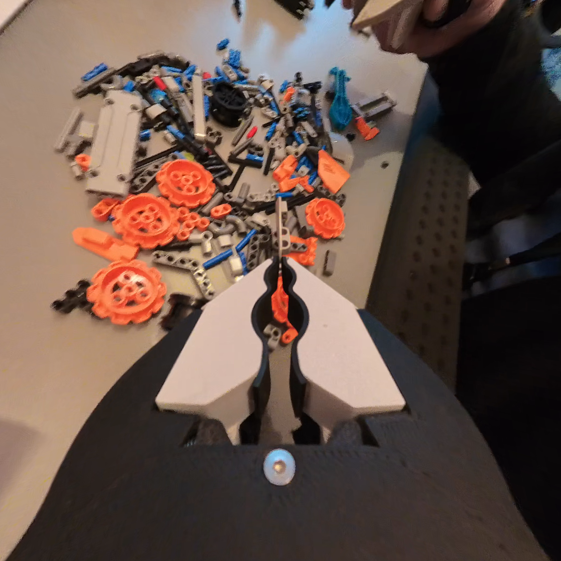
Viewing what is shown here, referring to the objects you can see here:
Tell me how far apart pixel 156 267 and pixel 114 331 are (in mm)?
48

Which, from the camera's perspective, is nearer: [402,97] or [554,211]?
[554,211]

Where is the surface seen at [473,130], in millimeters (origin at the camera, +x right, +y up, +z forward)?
(244, 189, 332)

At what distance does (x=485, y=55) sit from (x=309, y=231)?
26.5cm

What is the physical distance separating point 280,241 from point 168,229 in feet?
0.272

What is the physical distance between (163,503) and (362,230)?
0.262 m

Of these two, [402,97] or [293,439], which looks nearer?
[293,439]

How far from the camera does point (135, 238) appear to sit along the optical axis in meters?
0.171

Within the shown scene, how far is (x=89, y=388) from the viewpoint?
14.5cm

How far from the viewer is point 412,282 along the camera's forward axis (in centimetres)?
24.0

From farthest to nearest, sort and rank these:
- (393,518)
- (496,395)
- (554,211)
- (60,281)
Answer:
1. (554,211)
2. (496,395)
3. (60,281)
4. (393,518)

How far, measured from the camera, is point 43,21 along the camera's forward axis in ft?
0.679

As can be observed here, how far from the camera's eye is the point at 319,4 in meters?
0.378

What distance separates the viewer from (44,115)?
184 mm

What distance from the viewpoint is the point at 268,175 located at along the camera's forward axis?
243mm

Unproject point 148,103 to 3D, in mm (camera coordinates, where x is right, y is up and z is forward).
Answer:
(-106, 142, 213)

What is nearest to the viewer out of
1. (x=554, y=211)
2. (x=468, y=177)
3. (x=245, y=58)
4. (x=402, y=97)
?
(x=554, y=211)

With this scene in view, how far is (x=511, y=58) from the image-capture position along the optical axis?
0.270 metres

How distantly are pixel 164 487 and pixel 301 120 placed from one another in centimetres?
30.9

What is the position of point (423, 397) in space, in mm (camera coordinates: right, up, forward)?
(36, -30, 64)

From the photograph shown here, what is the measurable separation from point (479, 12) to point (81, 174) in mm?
347

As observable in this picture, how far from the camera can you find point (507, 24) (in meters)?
0.251
